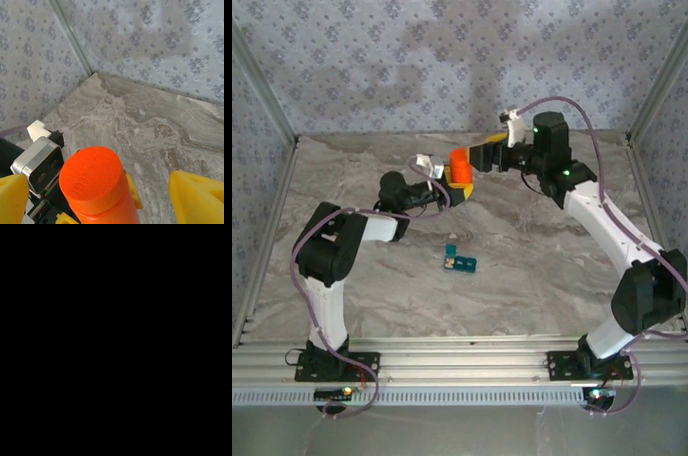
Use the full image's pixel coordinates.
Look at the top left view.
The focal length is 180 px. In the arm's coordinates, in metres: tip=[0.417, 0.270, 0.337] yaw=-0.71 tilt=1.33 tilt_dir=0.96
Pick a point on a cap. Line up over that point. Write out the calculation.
Cap: at (90, 175)
Spot straight below the gripper: (117, 205)
Offset right in the picture: about -0.016 m
Offset up in the picture: about 0.022 m
Picture right, in the arm's axes = (cos(yaw), sin(yaw)) = (cos(-0.71), sin(-0.71)) = (0.758, -0.652)
Picture up, in the arm's axes = (-sin(yaw), cos(yaw)) = (0.652, 0.758)
Move = offset right * picture right + offset up * picture up = -0.016 * (0.758, -0.652) + 0.022 * (0.652, 0.758) = (0.002, 0.027) m
New position = tip + move = (0.417, 0.270) + (0.002, 0.027) = (0.419, 0.297) m
Length of the move = sqrt(0.002^2 + 0.027^2) = 0.027 m
Lined up already (within 0.02 m)? 0.027 >= 0.02, so no
